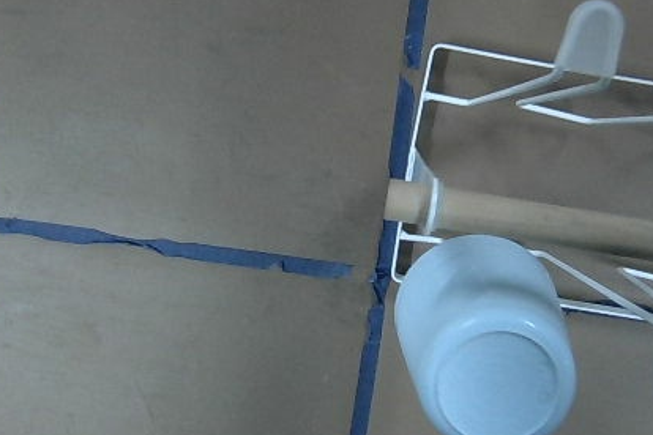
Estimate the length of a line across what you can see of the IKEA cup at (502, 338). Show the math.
Real size ≈ 6.0 cm
Endpoints: (409, 367), (563, 320)
Size in the image = √((563 − 409)² + (367 − 320)²) = 161 px
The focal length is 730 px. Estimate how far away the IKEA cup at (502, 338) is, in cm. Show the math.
Depth = focal length × real size / size in the image = 730 × 6.0 / 161 = 27.2 cm
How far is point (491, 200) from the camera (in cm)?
23.7
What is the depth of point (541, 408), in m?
0.26
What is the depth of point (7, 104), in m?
0.41
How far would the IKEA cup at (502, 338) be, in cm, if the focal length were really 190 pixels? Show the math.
Depth = focal length × real size / size in the image = 190 × 6.0 / 161 = 7.1 cm
